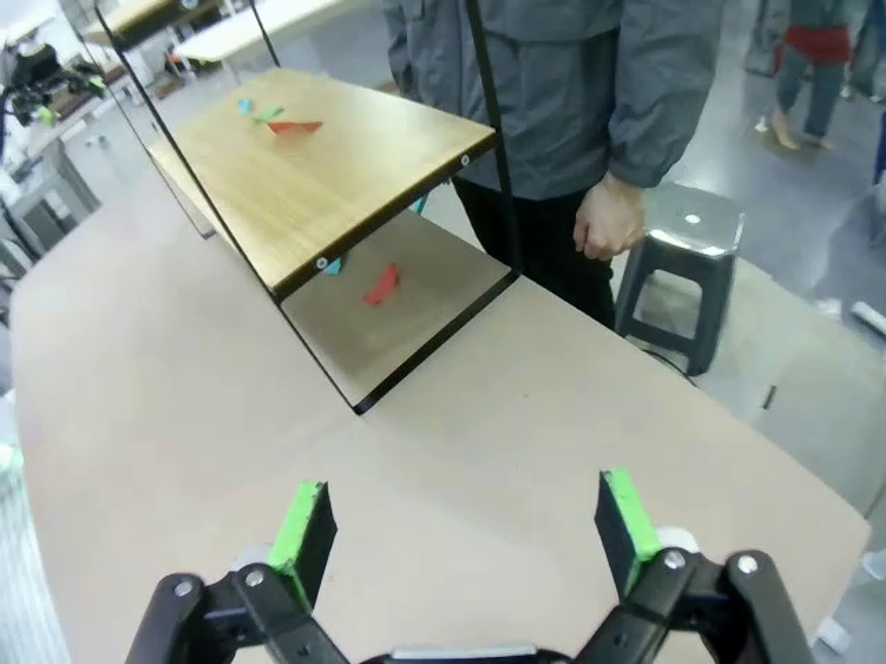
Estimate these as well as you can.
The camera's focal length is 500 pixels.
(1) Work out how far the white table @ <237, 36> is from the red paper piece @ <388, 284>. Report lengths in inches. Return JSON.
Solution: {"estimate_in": 60.6}
